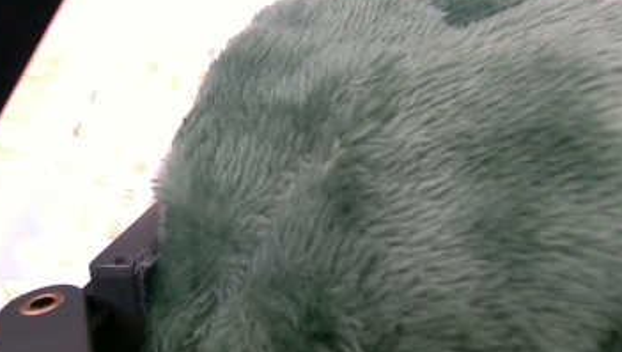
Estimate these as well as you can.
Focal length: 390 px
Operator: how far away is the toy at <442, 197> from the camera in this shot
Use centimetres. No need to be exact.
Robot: 6
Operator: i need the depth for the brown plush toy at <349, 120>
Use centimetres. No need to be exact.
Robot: No brown plush toy in this image.
